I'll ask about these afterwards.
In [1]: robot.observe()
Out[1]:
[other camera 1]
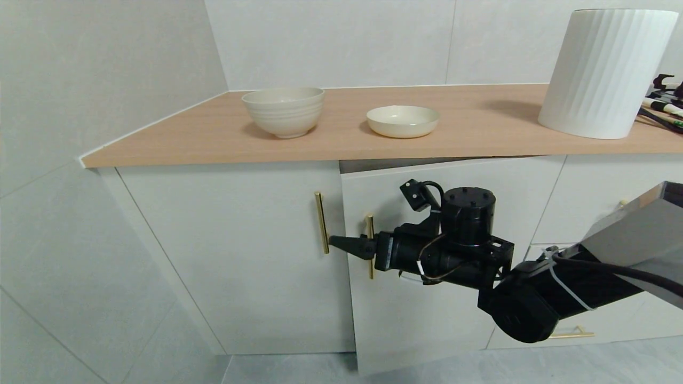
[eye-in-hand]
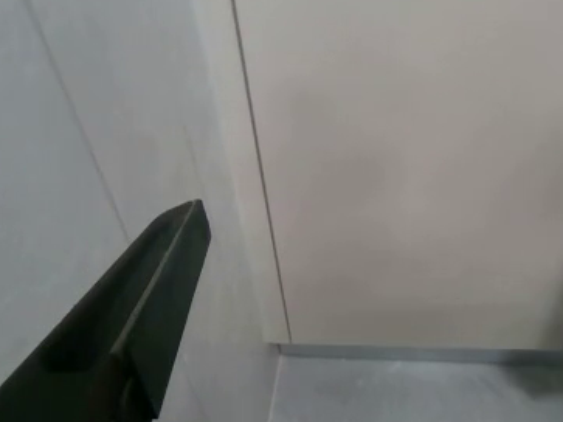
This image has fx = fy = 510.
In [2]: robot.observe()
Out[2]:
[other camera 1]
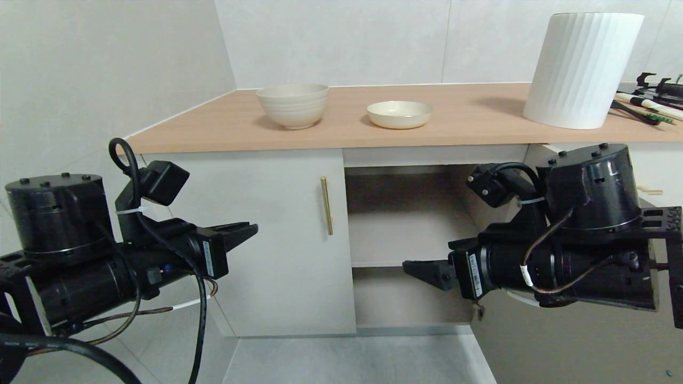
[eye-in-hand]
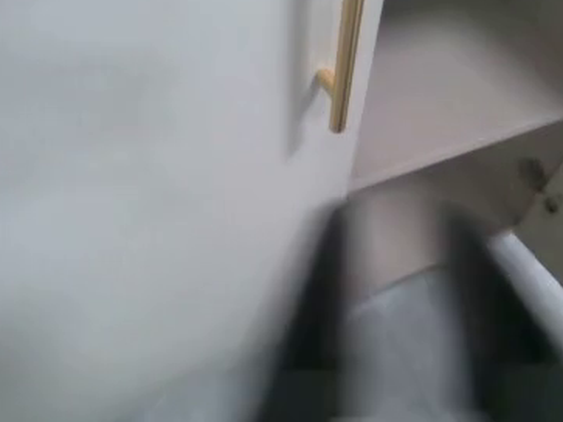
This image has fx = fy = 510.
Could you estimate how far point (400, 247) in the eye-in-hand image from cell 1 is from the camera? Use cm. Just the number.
60.3
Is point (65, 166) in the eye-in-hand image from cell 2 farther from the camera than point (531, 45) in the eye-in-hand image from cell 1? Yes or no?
no
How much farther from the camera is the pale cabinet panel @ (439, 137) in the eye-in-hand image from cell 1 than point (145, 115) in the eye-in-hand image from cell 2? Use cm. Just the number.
20.6
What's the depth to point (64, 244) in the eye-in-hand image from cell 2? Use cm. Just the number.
35.4
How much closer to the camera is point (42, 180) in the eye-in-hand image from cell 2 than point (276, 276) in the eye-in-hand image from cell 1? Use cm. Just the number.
35.8
